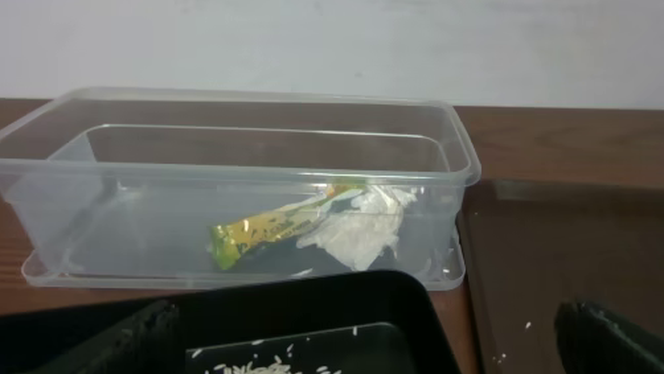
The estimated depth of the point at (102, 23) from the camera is fifty-five centimetres.
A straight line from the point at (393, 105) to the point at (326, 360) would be twenty centimetres long.
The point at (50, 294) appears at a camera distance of thirty-three centimetres.
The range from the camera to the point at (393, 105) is thirty-six centimetres.
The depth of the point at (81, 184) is twenty-eight centimetres.
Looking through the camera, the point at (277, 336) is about twenty-nine centimetres away.
